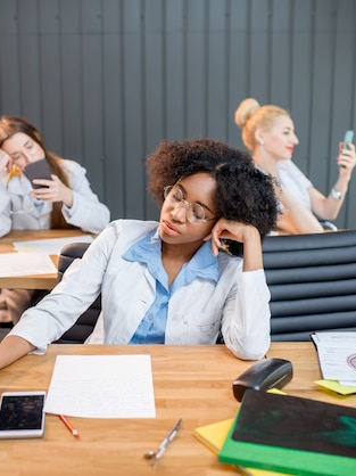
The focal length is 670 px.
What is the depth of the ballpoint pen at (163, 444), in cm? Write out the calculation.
Edges: (182, 419), (144, 458)
Physical span parallel to the image plane ≈ 10.9 cm
Span in pixels = sqrt((182 - 144)^2 + (458 - 419)^2) = 54 px
Distance = focal length * physical span / span in pixels = 670 * 10.9 / 54 = 135.2 cm
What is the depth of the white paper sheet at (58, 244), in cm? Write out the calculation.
Edges: (14, 248), (92, 240)
Physical span parallel to the image plane ≈ 37.9 cm
Span in pixels = sqrt((92 - 14)^2 + (248 - 240)^2) = 78 px
Distance = focal length * physical span / span in pixels = 670 * 37.9 / 78 = 325.6 cm
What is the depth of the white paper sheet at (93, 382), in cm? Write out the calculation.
Edges: (48, 387), (153, 387)
Physical span parallel to the image plane ≈ 25.4 cm
Span in pixels = 153 - 48 = 105 px
Distance = focal length * physical span / span in pixels = 670 * 25.4 / 105 = 162.1 cm
